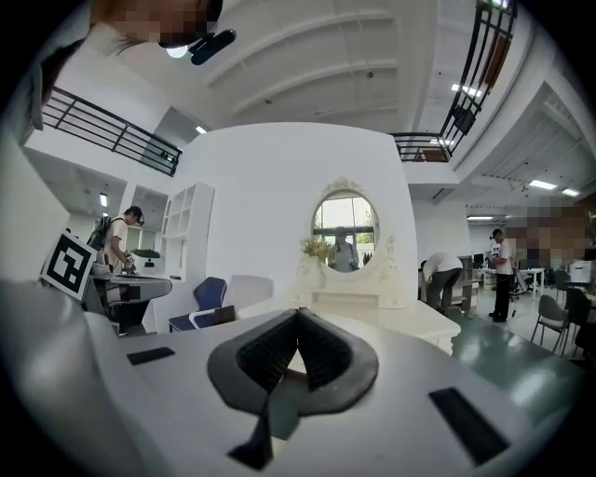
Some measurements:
Looking through the camera, the spot at pixel (380,126) is about 378.8 centimeters away.
From where the picture was taken, the spot at pixel (375,183) is about 85.7 centimeters away.
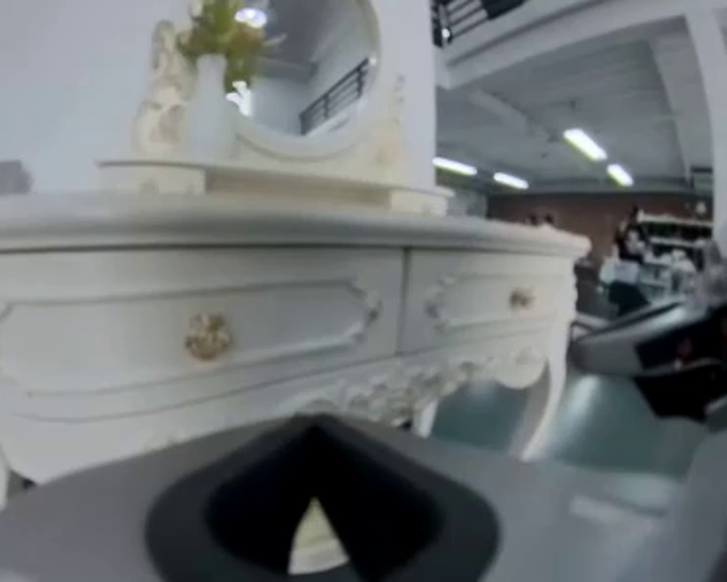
Looking through the camera, the spot at pixel (74,385) is about 12.9 centimeters away.
From where the picture was taken, the spot at pixel (291,272) is about 21.8 centimeters away.
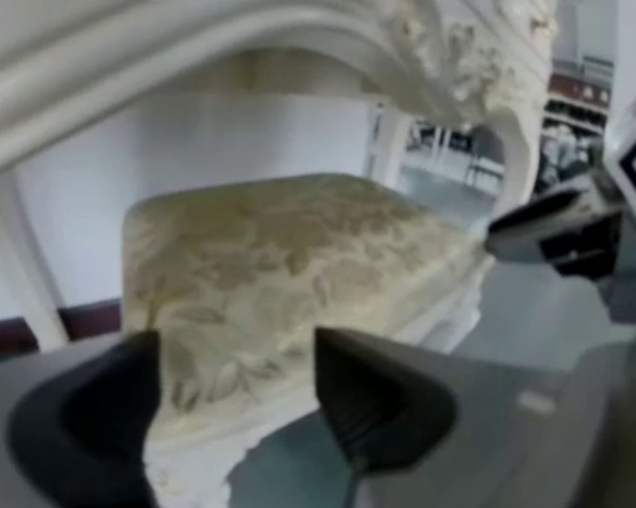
Looking through the camera, the spot at pixel (51,208) is about 29.2 centimeters away.
From where the picture was taken, the spot at pixel (119,299) is about 47.6 centimeters away.
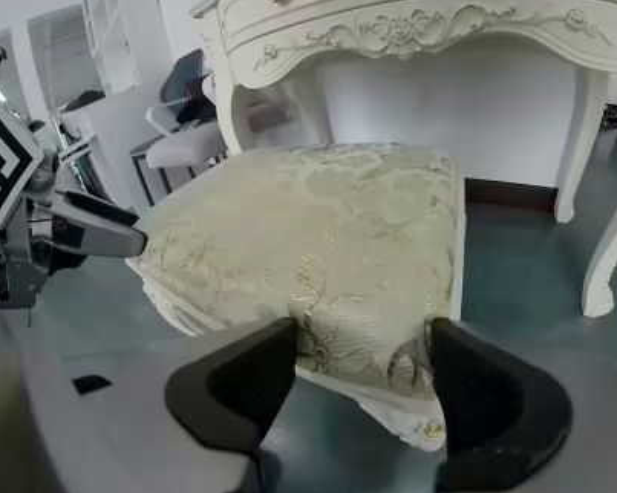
Looking through the camera, the spot at pixel (271,337) is about 8.6 centimeters away.
From where the picture was taken, the spot at pixel (455,13) is about 17.1 centimeters away.
